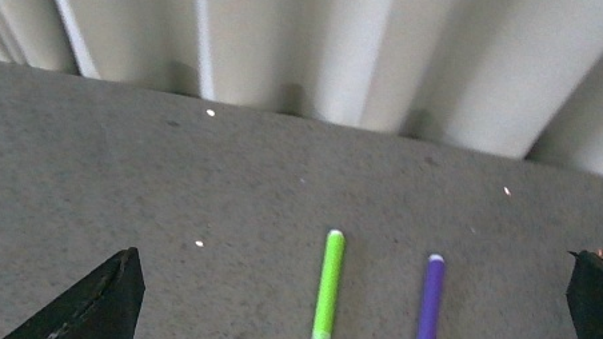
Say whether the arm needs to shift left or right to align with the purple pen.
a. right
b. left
a.
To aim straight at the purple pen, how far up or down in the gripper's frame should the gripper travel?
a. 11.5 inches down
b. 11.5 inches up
a.
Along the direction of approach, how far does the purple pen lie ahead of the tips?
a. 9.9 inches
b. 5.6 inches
a.
